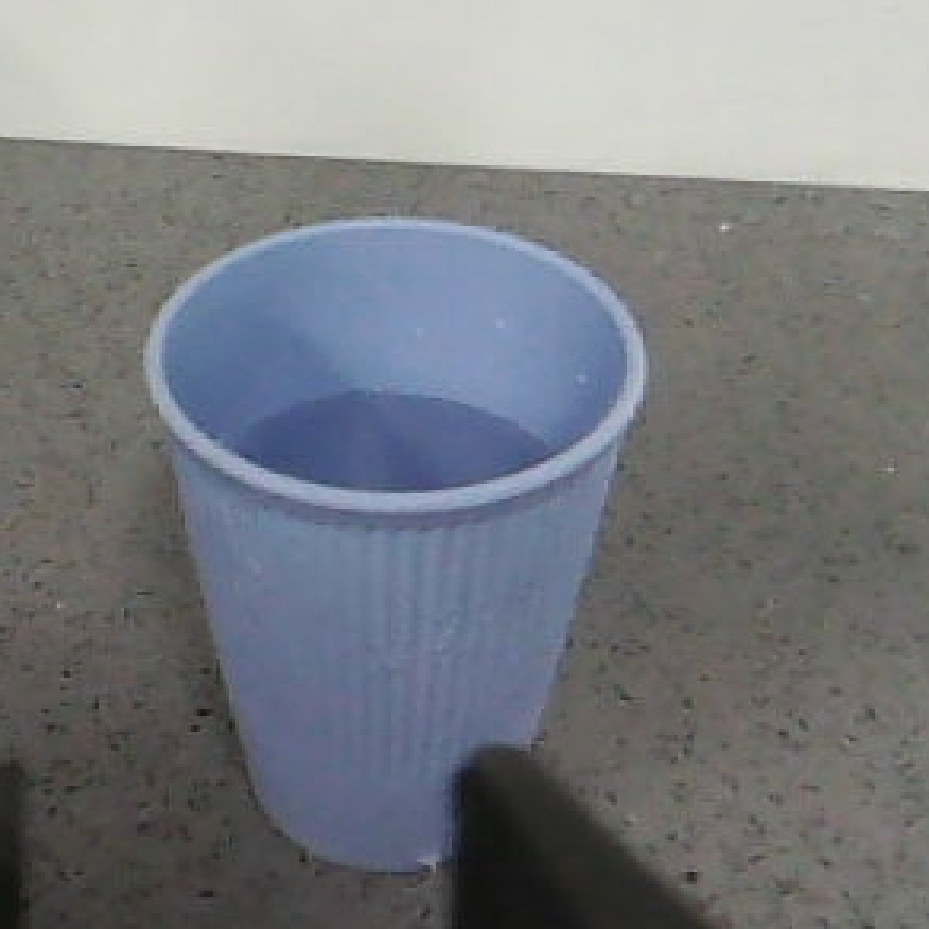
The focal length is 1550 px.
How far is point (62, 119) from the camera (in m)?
0.54
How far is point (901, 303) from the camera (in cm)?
45.1
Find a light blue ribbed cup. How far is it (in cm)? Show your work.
Pixel: (389, 625)
Edge pixels: (201, 588), (608, 485)
Size in the image = sqrt((608 - 201)^2 + (588 - 485)^2) = 420 px
Real size ≈ 7.1 cm
Distance = focal length * real size / size in the image = 1550 * 7.1 / 420 = 26.2 cm
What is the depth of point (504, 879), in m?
0.10
